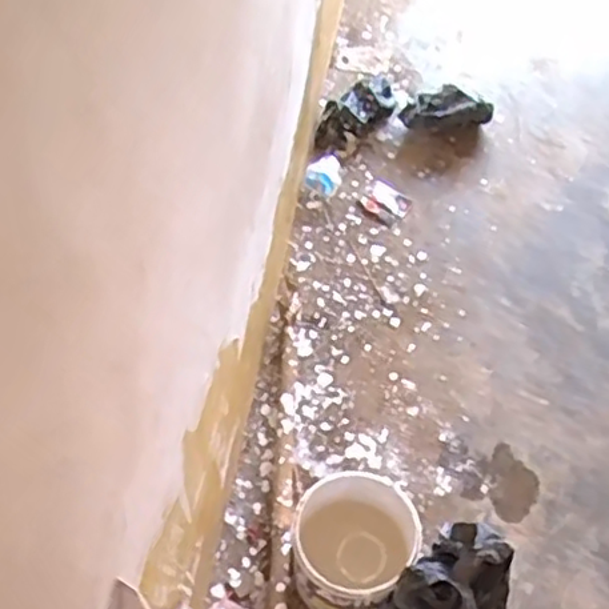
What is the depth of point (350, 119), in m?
1.75
